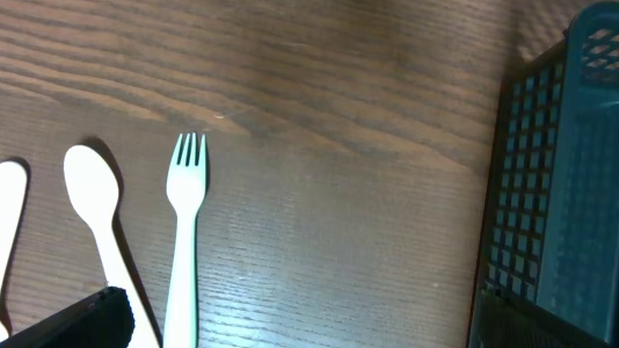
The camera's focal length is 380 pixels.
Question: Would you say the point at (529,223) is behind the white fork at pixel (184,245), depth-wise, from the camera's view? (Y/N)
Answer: N

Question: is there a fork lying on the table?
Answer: yes, there's a white fork lying on the table.

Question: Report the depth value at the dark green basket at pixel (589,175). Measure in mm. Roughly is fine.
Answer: ~272 millimetres

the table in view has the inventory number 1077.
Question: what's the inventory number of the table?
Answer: it's number 1077

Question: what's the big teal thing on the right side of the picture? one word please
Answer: basket

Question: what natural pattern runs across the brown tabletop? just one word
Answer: woodgrain

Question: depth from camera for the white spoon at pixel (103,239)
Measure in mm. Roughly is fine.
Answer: ~254 millimetres

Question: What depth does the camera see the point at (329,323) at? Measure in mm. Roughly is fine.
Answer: ~266 millimetres

